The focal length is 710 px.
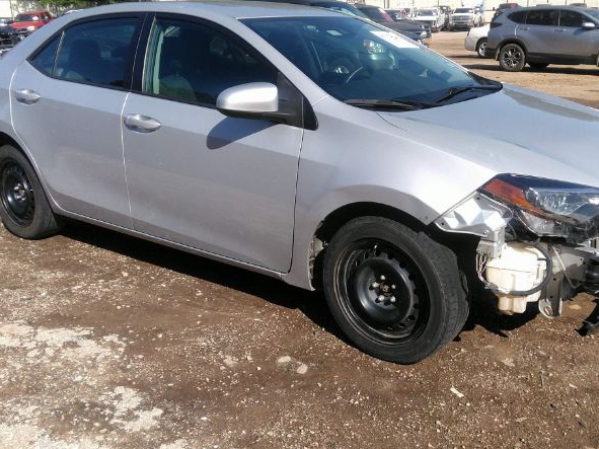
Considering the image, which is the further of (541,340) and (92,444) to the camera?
(541,340)

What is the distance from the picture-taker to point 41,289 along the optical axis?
460cm

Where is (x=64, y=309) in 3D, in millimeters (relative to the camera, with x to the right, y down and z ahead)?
(-1396, 503, 4303)

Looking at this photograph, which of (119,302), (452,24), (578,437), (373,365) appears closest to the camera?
(578,437)

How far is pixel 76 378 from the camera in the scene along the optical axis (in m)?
3.54

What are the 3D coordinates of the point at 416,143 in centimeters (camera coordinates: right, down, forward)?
(54, -37, 322)

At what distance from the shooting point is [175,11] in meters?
4.19

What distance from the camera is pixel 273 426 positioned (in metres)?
3.11

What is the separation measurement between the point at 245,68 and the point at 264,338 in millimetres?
1470

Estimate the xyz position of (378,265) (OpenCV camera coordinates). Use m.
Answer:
(0.38, 0.19, 3.39)

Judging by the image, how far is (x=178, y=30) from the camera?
4.17m

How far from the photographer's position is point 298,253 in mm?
3663

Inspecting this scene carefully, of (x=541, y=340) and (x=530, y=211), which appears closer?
(x=530, y=211)

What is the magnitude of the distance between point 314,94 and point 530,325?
1.76 metres

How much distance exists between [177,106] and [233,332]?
1.32 meters

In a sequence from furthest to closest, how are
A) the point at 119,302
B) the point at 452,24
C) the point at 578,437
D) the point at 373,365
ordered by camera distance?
1. the point at 452,24
2. the point at 119,302
3. the point at 373,365
4. the point at 578,437

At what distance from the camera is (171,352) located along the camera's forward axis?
148 inches

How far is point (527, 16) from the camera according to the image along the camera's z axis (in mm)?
17726

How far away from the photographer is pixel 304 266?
3660mm

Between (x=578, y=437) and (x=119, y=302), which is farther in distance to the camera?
(x=119, y=302)

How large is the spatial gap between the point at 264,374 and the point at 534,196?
1554mm

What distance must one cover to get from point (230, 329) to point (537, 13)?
16189 millimetres

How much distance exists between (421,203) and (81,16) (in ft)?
9.77
